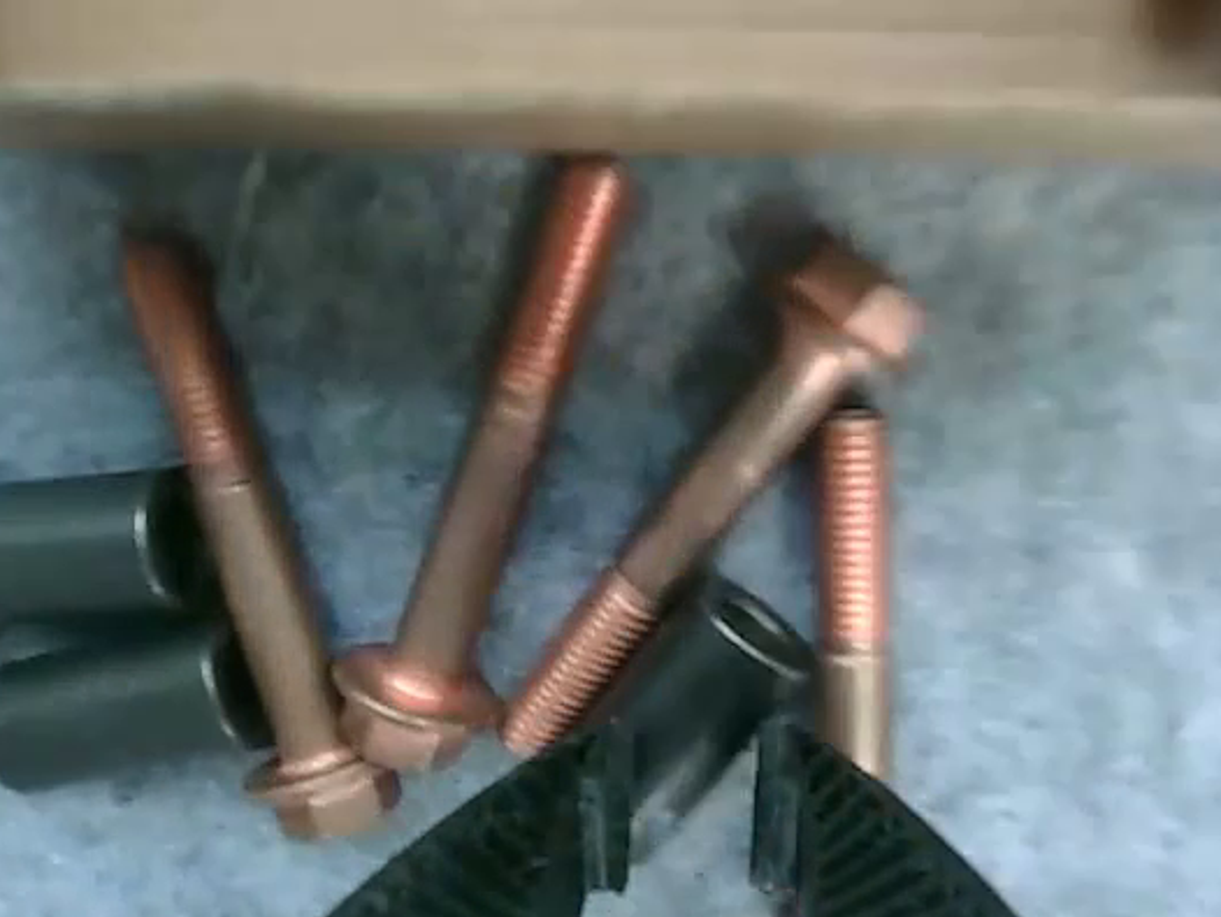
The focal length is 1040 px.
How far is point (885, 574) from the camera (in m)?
0.13
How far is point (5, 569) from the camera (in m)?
0.13
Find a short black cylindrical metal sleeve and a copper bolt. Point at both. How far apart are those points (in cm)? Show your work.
Short black cylindrical metal sleeve: at (84, 544), depth ≈ 12.5 cm
Copper bolt: at (321, 788), depth ≈ 13.2 cm
Offset across the image ≈ 4.0 cm
Depth offset = 13.2 − 12.5 = 0.7 cm
Straight-line distance = √(offset across the image² + depth offset²) = √(4.0² + 0.7²) = 4.1 cm
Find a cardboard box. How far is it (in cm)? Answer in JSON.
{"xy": [156, 56], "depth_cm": 12.0}
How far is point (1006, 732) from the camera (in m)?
0.14
